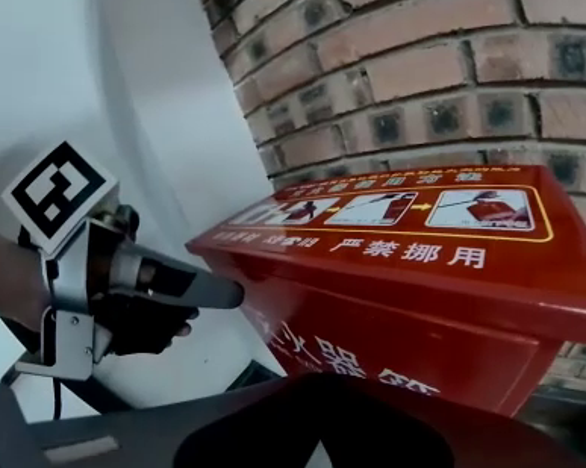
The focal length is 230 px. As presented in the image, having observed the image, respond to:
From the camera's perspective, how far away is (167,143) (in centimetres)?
34.5

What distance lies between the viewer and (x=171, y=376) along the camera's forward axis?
0.47 m

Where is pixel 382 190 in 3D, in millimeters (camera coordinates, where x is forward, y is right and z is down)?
(206, 84, -43)

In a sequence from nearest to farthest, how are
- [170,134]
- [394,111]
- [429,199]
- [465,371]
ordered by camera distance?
[465,371], [429,199], [394,111], [170,134]

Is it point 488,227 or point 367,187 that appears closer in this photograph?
point 488,227

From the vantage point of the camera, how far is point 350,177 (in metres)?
0.29

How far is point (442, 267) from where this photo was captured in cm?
9.1

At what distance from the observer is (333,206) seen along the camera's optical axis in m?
0.21

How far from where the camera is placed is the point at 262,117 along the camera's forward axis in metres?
0.39

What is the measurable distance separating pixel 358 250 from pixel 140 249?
5.89 inches

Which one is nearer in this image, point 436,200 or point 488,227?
point 488,227

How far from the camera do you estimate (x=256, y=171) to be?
0.44 m

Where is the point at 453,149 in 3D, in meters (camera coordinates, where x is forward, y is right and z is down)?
(0.228, 0.186, -0.107)

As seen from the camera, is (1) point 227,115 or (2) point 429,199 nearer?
(2) point 429,199

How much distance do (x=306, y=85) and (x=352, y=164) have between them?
133 millimetres

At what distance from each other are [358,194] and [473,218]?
0.12 m

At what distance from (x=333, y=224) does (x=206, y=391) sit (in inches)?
24.62

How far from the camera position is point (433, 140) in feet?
0.78

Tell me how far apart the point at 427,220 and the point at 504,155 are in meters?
0.18

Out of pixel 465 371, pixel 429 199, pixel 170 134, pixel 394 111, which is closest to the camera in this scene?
pixel 465 371

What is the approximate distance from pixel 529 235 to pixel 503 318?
0.141 feet

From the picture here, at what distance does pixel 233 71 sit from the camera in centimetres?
37.1

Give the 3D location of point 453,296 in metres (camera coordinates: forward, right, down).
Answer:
(0.087, 0.074, 0.028)
